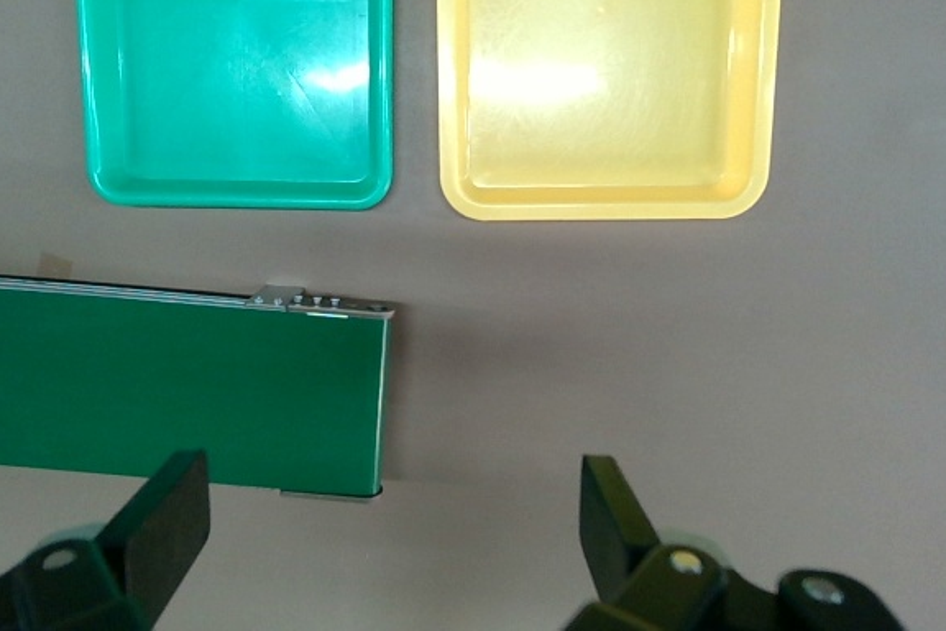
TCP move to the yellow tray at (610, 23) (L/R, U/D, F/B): 151mm right, 193mm up, 376mm forward
